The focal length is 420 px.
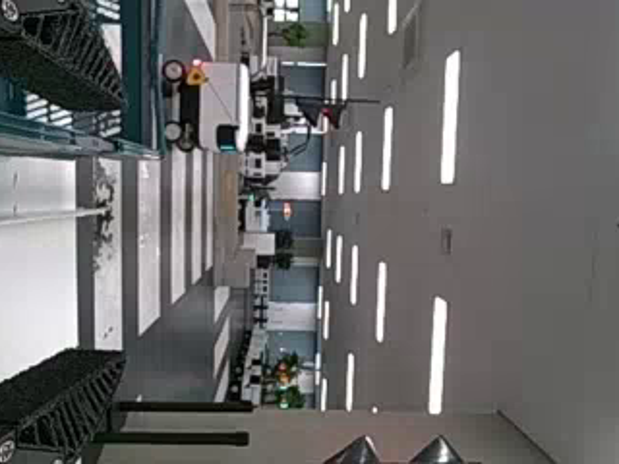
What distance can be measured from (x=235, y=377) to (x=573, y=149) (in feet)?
26.841

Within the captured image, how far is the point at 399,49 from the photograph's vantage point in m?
6.022

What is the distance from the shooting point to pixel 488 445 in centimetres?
270.5

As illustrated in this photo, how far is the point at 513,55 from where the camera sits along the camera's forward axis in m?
3.130

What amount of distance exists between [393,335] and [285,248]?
7.398 metres

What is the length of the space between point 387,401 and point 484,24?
16.004 feet

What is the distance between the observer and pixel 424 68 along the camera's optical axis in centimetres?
501.3

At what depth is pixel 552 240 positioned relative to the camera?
8.684 feet

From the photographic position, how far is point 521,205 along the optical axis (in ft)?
9.829

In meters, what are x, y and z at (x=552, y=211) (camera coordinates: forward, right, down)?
(2.654, 1.482, -0.125)

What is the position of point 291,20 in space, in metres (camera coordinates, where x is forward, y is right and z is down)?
(12.400, -0.560, -6.318)

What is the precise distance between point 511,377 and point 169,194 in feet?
10.336

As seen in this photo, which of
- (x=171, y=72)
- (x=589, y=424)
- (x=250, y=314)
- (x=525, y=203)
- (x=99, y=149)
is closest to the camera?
(x=99, y=149)

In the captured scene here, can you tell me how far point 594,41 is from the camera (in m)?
2.331

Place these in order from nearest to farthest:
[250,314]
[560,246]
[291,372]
[560,246] < [291,372] < [250,314]

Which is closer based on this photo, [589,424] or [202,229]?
[589,424]

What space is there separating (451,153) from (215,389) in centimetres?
536.2

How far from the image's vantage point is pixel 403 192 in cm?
573.2

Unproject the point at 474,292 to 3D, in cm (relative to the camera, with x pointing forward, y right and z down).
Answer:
(364.1, 139.2, 51.7)

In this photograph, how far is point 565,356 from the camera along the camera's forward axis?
8.185 ft

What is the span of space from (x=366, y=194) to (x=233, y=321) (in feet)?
13.487

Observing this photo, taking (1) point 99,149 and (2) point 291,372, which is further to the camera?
(2) point 291,372

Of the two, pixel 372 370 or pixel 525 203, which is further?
pixel 372 370
